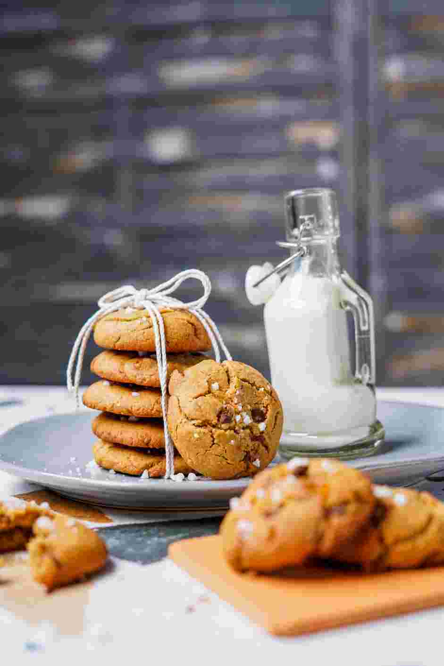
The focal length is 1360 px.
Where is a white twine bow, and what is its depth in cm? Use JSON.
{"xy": [158, 328], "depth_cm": 72.4}
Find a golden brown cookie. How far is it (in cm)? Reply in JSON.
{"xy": [296, 514], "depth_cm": 54.7}
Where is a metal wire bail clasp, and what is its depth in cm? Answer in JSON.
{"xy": [291, 246], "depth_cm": 78.6}
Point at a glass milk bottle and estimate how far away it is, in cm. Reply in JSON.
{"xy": [322, 340], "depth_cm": 76.4}
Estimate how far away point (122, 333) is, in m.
0.729
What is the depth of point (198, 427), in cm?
67.7
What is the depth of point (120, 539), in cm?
63.8
